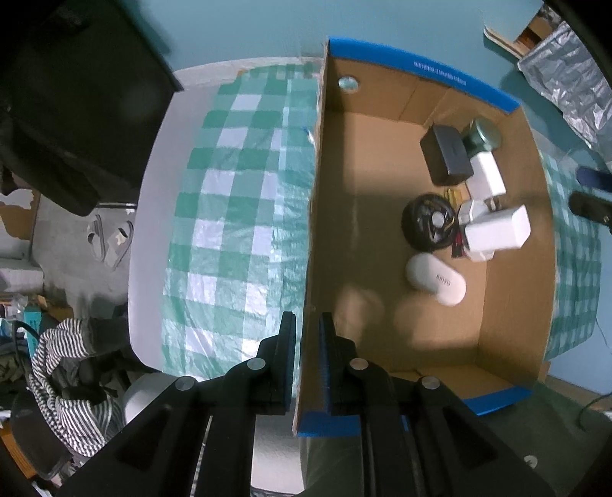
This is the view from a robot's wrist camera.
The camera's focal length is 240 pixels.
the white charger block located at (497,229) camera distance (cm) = 16
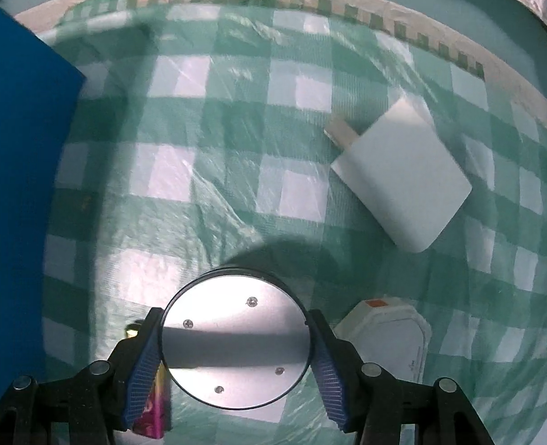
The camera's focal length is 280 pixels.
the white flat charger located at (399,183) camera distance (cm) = 12
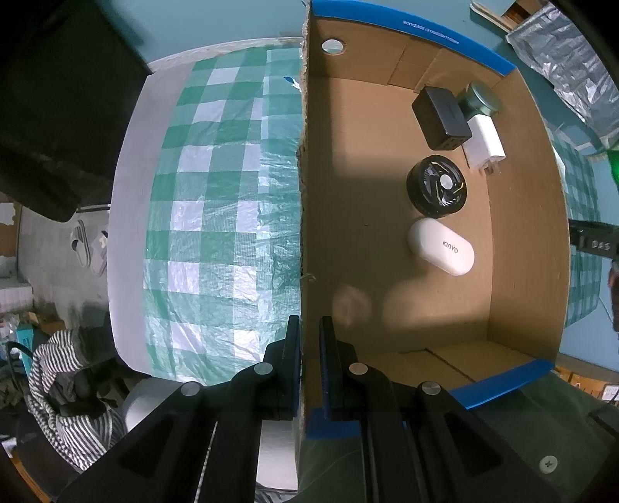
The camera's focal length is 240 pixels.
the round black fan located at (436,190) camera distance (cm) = 19
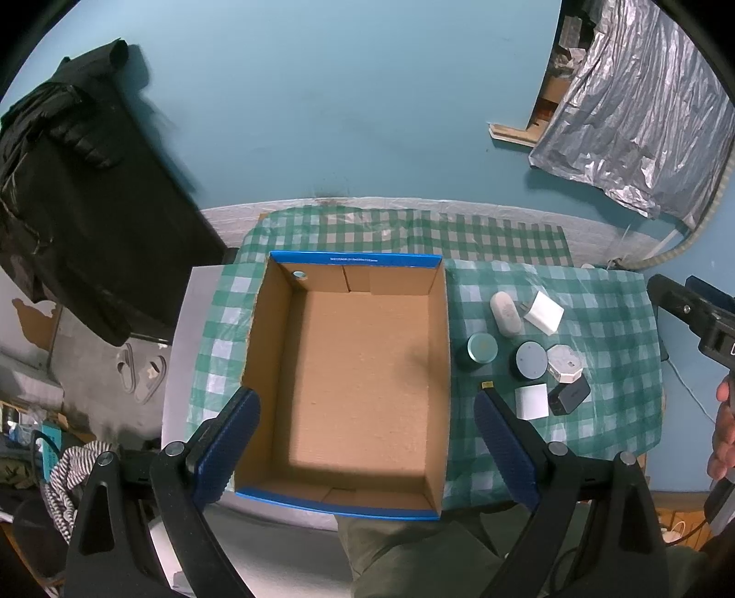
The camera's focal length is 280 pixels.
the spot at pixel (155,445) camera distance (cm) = 101
